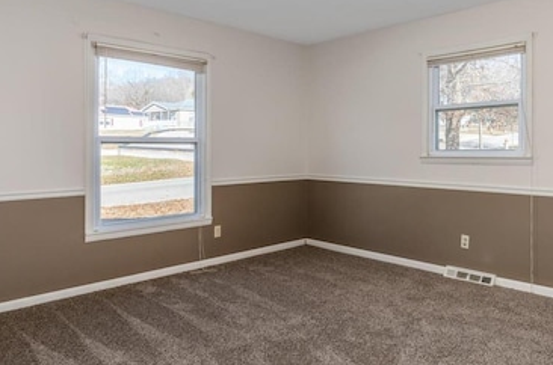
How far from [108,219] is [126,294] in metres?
0.67

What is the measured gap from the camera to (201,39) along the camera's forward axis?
4.44 meters

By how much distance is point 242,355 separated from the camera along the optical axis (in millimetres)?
2696

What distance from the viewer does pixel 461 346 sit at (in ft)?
8.64

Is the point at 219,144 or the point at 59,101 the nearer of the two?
the point at 59,101

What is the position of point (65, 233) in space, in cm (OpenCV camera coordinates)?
(-163, 38, 384)

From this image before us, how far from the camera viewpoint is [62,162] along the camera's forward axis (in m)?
3.79

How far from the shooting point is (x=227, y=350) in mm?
2765

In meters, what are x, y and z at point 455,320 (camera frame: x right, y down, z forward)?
(1.23, 0.94, 3.02)

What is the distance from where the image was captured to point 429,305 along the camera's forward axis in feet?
10.9

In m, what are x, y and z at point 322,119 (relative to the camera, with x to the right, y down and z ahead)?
(0.57, -0.76, 5.26)

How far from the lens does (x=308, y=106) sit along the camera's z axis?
542 centimetres

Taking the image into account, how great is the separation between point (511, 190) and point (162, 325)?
288cm

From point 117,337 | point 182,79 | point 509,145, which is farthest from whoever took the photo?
point 182,79

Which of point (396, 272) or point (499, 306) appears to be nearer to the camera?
point (499, 306)

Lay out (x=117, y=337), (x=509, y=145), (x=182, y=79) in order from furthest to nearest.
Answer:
(x=182, y=79) > (x=509, y=145) > (x=117, y=337)

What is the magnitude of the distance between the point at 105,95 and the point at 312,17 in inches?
77.7

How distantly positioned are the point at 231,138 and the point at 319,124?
1143mm

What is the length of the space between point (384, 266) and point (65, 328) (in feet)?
8.94

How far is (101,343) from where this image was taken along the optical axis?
2.96 meters

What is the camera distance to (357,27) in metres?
4.48

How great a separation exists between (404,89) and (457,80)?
1.79 ft

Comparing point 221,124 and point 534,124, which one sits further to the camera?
point 221,124
